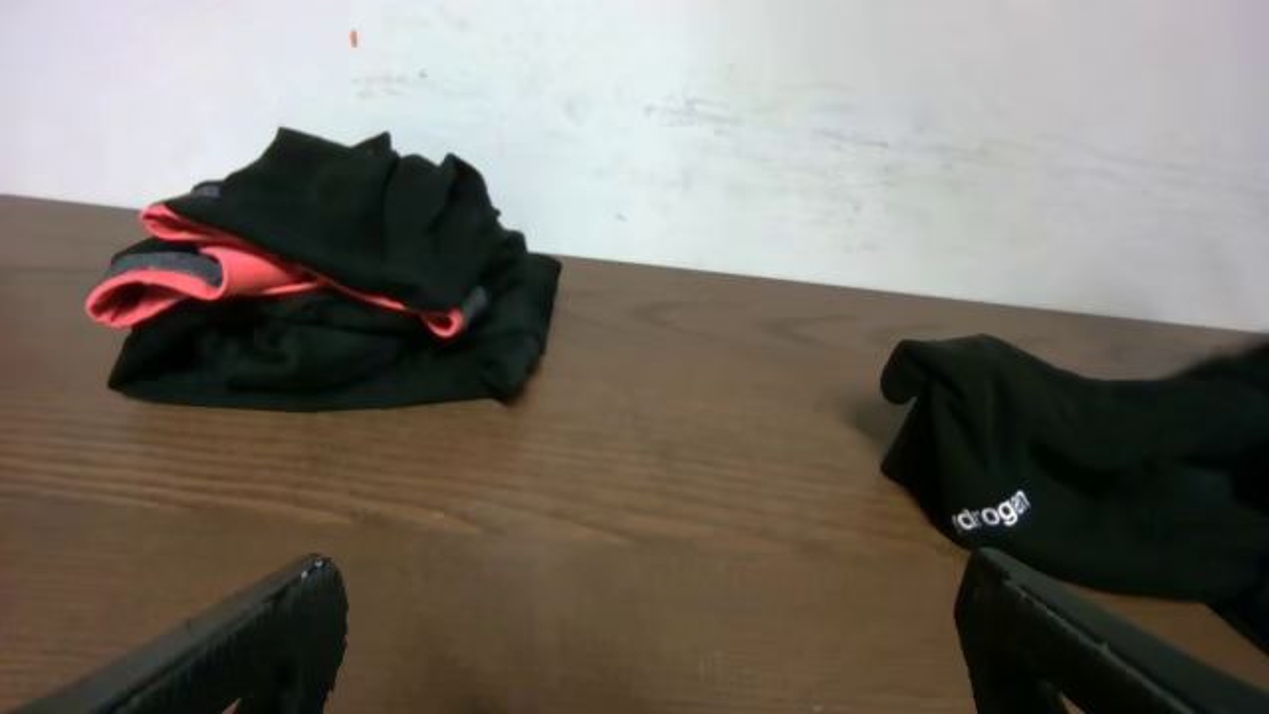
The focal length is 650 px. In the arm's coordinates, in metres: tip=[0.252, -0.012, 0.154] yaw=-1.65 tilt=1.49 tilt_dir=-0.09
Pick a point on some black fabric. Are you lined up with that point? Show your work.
Black fabric: pixel (1135, 463)
Where the gripper would land if lowered straight down: below the picture
Gap right in the picture ≈ 0.287 m
Gap up in the picture ≈ 0.204 m
Picture right, in the arm's axes = (cos(yaw), sin(yaw)) = (cos(-1.65), sin(-1.65)) = (-0.079, -0.997)
Picture up, in the arm's axes = (-sin(yaw), cos(yaw)) = (0.997, -0.079)
Move = gap right × picture right + gap up × picture up = 0.287 × (-0.079, -0.997) + 0.204 × (0.997, -0.079) = (0.181, -0.302) m
New position = tip + move = (0.252, -0.012) + (0.181, -0.302) = (0.433, -0.314) m
Distance to move = √(0.181² + (-0.302)²) = 0.352 m
Lined up (within 0.02 m)? 0.352 ≥ 0.02, so no
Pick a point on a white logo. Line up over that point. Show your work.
White logo: pixel (994, 516)
Where the gripper would land if lowered straight down: below the picture
Gap right in the picture ≈ 0.210 m
Gap up in the picture ≈ 0.183 m
Picture right, in the arm's axes = (cos(yaw), sin(yaw)) = (cos(-1.65), sin(-1.65)) = (-0.079, -0.997)
Picture up, in the arm's axes = (-sin(yaw), cos(yaw)) = (0.997, -0.079)
Move = gap right × picture right + gap up × picture up = 0.210 × (-0.079, -0.997) + 0.183 × (0.997, -0.079) = (0.166, -0.224) m
New position = tip + move = (0.252, -0.012) + (0.166, -0.224) = (0.418, -0.236) m
Distance to move = √(0.166² + (-0.224)²) = 0.279 m
Lined up already (within 0.02 m)? 0.279 ≥ 0.02, so no
